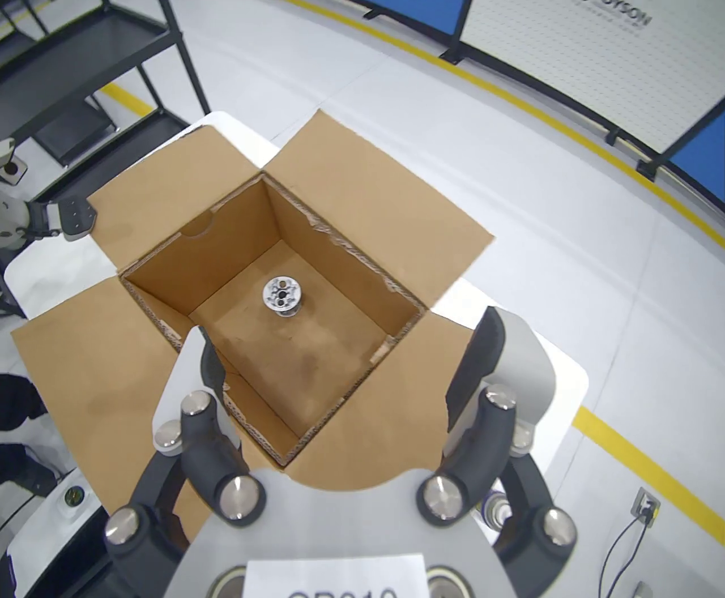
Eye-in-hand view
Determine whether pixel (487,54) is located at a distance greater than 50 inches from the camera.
Yep

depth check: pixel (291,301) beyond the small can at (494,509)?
Yep

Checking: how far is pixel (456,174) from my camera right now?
Approx. 142.9 centimetres

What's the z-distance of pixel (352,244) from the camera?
Approx. 34.6 centimetres

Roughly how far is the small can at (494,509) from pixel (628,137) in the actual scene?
Approx. 239.4 centimetres

